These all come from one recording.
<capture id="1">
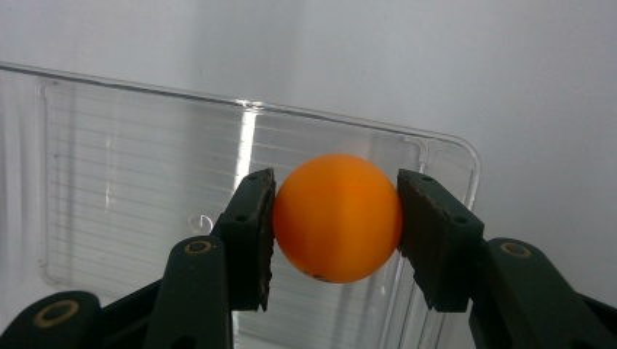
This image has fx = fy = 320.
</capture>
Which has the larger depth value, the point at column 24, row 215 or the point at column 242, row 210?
point at column 24, row 215

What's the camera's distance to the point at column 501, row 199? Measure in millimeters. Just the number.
172

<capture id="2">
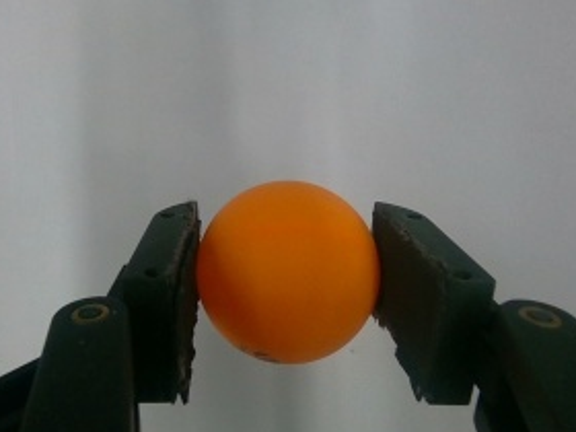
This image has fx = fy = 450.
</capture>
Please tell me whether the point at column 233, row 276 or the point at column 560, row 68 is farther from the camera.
point at column 560, row 68

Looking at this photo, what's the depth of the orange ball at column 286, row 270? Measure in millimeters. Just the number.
78

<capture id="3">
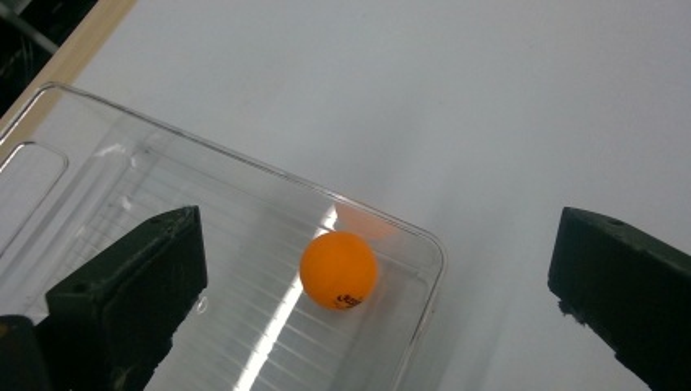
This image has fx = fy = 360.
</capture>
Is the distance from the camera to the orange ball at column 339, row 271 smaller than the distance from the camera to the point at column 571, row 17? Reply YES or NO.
YES

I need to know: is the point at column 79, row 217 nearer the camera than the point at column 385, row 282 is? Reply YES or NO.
NO

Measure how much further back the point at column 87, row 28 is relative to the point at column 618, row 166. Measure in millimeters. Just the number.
190

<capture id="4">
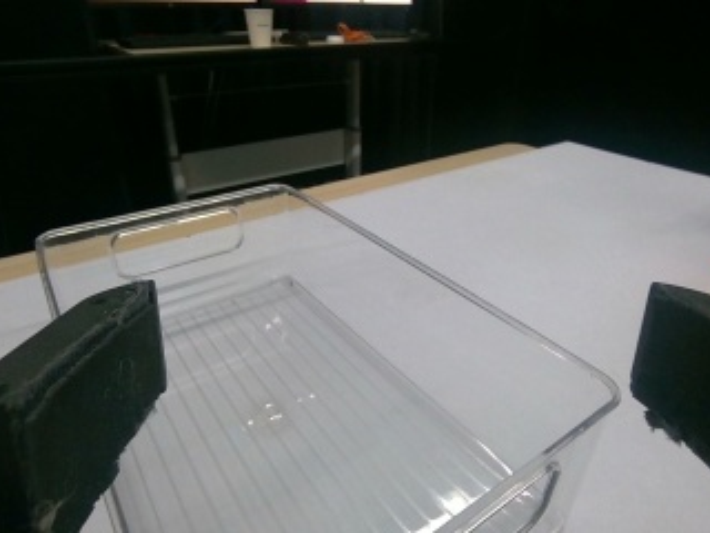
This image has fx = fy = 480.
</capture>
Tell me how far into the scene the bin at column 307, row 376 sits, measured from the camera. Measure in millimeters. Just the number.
287

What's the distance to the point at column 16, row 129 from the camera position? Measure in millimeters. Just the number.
1242

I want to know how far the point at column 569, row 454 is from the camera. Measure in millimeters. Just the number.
157

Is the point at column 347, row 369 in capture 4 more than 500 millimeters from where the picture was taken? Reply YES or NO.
NO

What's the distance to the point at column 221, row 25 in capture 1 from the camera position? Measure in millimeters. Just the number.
184

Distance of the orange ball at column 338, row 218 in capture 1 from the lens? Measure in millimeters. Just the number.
77

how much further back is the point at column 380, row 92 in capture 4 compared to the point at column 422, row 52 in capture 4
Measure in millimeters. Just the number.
829

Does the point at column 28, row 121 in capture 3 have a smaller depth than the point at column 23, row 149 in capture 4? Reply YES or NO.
YES

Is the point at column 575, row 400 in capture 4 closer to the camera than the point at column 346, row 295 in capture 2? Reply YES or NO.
NO

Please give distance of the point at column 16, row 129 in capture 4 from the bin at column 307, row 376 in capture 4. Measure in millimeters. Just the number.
1346

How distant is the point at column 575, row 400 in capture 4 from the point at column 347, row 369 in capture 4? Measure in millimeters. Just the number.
140

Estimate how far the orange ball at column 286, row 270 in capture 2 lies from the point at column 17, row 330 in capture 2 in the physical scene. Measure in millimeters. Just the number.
191

